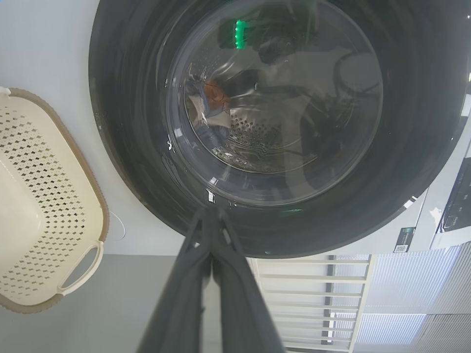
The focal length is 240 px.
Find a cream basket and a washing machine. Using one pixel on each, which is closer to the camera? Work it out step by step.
Cream basket: at (7, 214), depth: about 41.5 cm
Washing machine: at (310, 114), depth: about 33.8 cm
Depths: 33.8 < 41.5
Closer to the camera: washing machine
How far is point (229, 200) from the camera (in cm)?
40.4
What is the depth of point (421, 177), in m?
0.289
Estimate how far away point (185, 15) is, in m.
0.267
